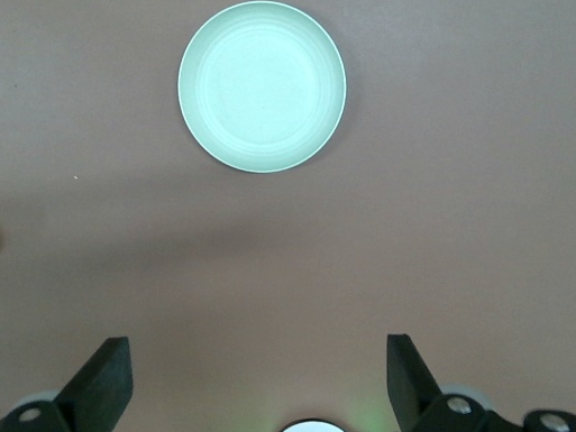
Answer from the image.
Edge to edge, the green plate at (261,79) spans 22.6 centimetres.
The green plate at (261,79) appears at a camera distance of 59.8 centimetres.
